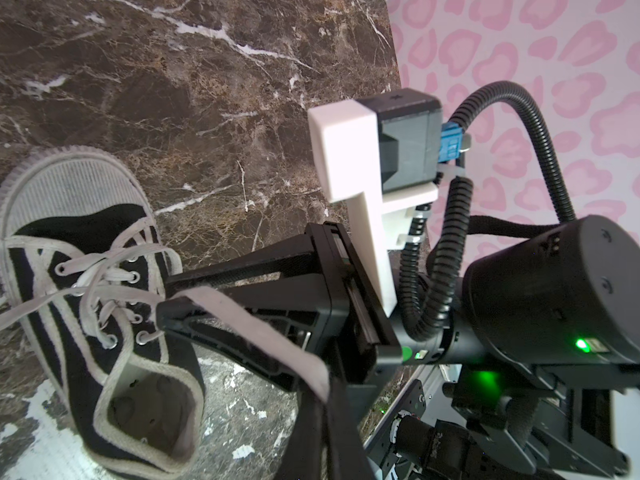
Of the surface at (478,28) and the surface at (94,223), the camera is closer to the surface at (94,223).
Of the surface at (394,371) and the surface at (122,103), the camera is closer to the surface at (394,371).
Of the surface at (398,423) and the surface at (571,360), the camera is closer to the surface at (571,360).
